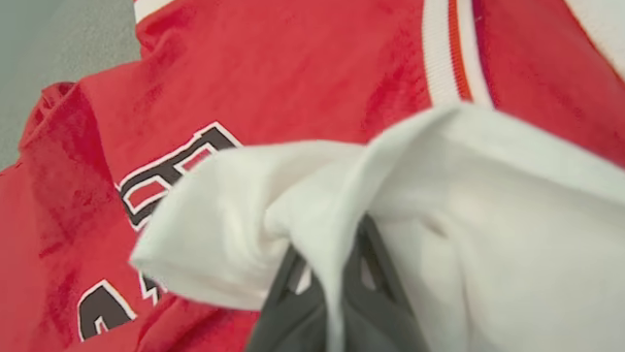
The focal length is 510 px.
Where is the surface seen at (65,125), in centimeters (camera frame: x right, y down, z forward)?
(-12.1, -2.5, 24.9)

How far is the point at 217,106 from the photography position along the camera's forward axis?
0.693 feet

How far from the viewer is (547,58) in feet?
0.471

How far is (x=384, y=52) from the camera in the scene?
17.2 centimetres

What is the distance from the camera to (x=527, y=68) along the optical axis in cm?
14.6

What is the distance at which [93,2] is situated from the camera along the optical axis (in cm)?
35.6

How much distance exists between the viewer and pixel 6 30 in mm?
826

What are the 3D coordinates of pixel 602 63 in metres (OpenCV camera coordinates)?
(0.078, -0.030, 0.135)

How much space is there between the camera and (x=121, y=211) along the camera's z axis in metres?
0.246

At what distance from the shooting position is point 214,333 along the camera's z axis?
185 mm

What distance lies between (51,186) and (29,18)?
0.678 metres

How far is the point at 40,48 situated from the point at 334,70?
0.318 metres

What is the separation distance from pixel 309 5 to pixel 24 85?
1.013ft

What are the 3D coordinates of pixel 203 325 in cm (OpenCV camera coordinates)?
(-4.0, 5.5, 18.5)

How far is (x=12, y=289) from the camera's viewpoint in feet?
1.008
